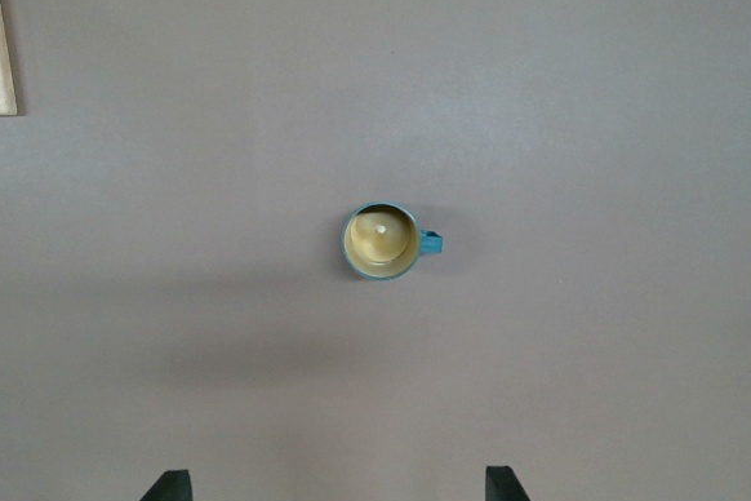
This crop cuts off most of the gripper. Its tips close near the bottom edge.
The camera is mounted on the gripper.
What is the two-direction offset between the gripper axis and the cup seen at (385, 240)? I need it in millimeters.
30 mm to the right, 74 mm up

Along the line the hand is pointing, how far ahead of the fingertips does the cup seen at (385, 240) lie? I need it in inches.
approximately 17.3 in

